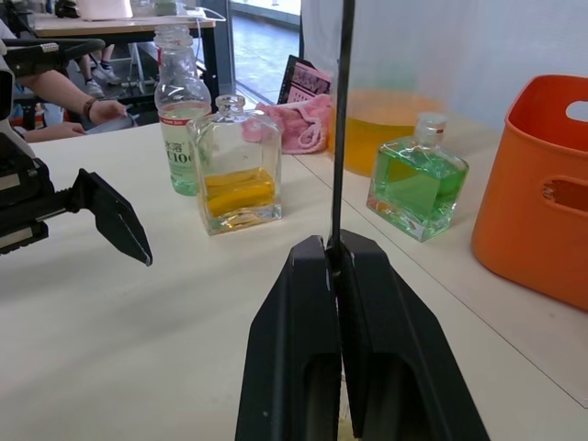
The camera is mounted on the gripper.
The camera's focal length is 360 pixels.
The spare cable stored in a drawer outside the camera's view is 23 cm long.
Operator: Please tell me the depth of the square bottle @ (234, 167) as seen from the camera. Reply in plain English.
Robot: Depth: 383 millimetres.
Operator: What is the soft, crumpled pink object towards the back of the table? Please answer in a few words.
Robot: A pink cloth.
Operator: Which one is deeper in the image, point (174, 165) or point (576, 233)? Reply in plain English.
Robot: It's point (174, 165).
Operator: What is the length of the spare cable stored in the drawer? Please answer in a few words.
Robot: 23 cm.
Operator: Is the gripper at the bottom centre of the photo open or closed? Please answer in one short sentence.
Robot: The gripper is closed.
Operator: distance from camera to point (204, 302)? Reply in plain English.
Robot: 322 millimetres, roughly.
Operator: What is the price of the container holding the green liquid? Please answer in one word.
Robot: Unknown.
